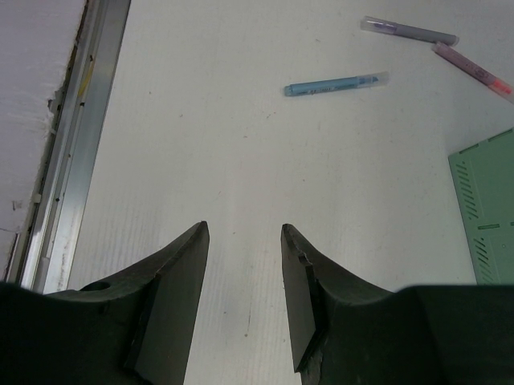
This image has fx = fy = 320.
Q: hmm, the pink pen at pixel (475, 74)... left of my hand or right?
A: right
Q: How far does the hand have to reach forward to get level with the pink pen at pixel (475, 74)? I need it in meters. Number only.
A: 0.263
